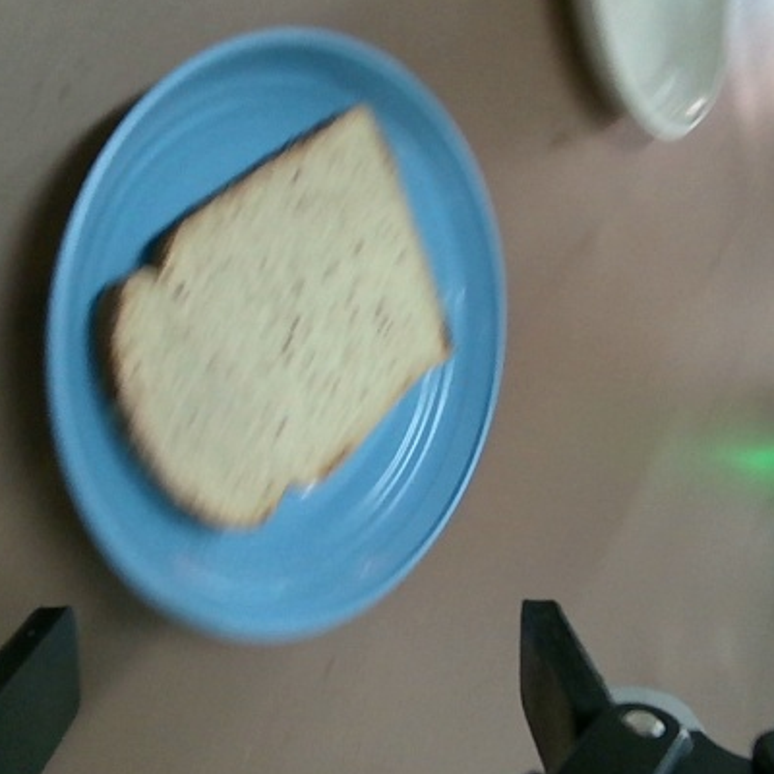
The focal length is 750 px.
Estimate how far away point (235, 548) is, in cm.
25.5
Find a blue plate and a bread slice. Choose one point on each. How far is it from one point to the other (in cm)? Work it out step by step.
Blue plate: at (341, 540), depth ≈ 28.8 cm
Bread slice: at (281, 320), depth ≈ 25.5 cm
Offset across the image ≈ 8.6 cm
Depth offset = 28.8 − 25.5 = 3.3 cm
Distance = √(offset across the image² + depth offset²) = √(8.6² + 3.3²) = 9.2 cm
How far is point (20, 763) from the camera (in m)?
0.123
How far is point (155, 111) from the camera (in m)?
0.218
